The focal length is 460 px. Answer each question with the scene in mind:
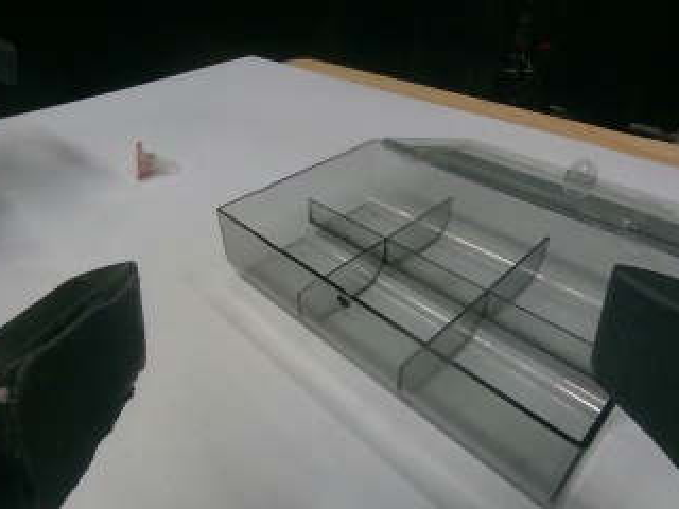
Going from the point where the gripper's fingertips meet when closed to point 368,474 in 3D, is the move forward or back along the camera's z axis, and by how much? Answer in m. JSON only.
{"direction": "forward", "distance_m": 0.055}

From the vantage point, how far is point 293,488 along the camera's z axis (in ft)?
0.53

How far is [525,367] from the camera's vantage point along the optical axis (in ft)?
0.67

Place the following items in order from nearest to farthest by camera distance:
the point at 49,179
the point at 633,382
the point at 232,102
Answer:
the point at 633,382 < the point at 49,179 < the point at 232,102

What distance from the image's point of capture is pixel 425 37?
1673mm

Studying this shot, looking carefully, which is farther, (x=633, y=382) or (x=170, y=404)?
(x=170, y=404)

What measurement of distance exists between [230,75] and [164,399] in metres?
0.49

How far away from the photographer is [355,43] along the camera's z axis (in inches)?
70.57

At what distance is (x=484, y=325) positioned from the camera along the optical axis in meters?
0.22

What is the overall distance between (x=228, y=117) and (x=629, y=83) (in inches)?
58.65

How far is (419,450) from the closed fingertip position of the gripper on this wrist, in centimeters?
9.5

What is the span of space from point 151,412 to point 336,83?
447 mm

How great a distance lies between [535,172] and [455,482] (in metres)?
0.26

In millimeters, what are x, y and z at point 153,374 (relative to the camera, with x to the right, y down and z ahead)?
(-83, 54, 203)

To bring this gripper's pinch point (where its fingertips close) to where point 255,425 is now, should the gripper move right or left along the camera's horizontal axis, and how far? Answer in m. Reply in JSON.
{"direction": "left", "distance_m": 0.037}

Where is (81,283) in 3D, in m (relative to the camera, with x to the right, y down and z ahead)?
(-0.041, 0.005, 0.071)

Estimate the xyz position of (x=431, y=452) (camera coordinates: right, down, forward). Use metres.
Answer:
(0.034, 0.074, 0.174)

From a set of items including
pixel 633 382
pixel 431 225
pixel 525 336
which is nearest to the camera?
pixel 633 382

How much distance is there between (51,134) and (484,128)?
0.41 m

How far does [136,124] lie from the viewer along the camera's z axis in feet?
1.47

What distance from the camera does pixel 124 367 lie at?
7.3 cm

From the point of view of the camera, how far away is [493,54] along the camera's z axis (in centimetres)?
160.8

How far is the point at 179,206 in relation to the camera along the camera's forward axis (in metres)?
0.32

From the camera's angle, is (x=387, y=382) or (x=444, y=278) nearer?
(x=387, y=382)

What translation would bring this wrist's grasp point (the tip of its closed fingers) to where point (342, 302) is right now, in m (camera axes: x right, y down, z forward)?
(-0.003, 0.013, 0.073)

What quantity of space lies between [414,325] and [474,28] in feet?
5.40

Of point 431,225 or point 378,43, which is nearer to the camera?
point 431,225
